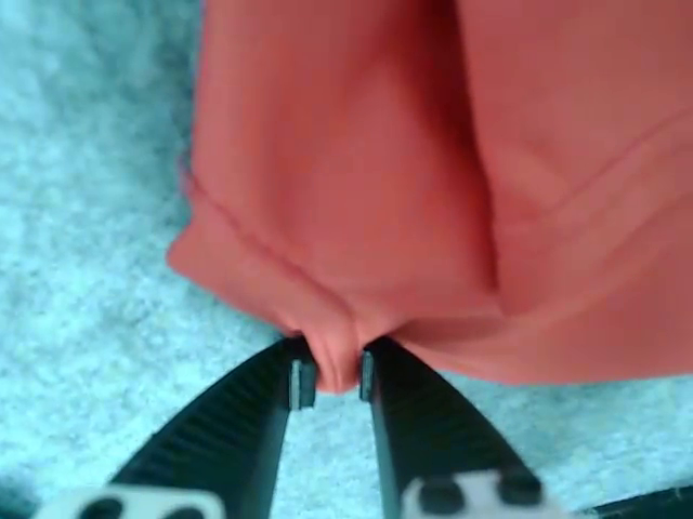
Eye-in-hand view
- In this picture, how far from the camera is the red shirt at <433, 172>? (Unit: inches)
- approximately 3.4in
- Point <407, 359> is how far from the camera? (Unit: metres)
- approximately 0.114m
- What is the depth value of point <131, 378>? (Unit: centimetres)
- approximately 11.9cm
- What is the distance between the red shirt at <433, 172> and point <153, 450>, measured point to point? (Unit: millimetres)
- approximately 70mm
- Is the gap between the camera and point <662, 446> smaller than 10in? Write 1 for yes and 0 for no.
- 1
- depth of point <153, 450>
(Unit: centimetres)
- approximately 8.6cm
